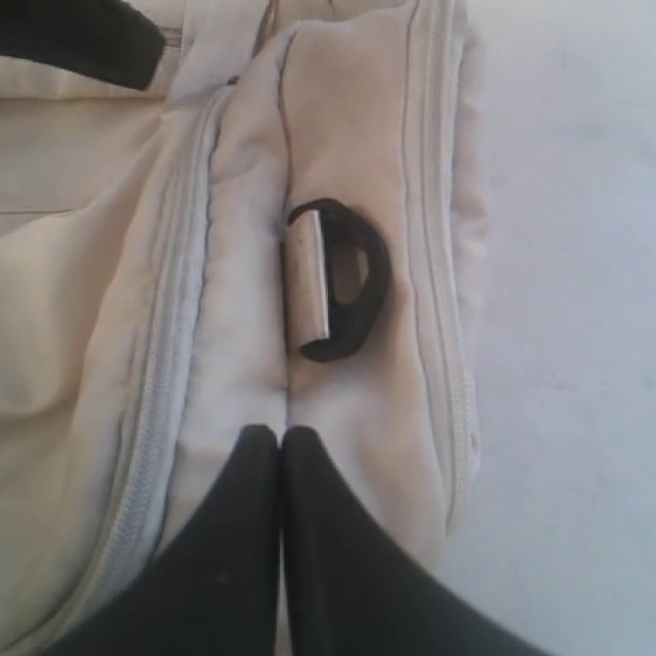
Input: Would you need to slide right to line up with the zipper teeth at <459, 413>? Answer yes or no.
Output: Yes.
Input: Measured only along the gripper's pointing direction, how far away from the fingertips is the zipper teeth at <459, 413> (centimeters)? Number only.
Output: 5.4
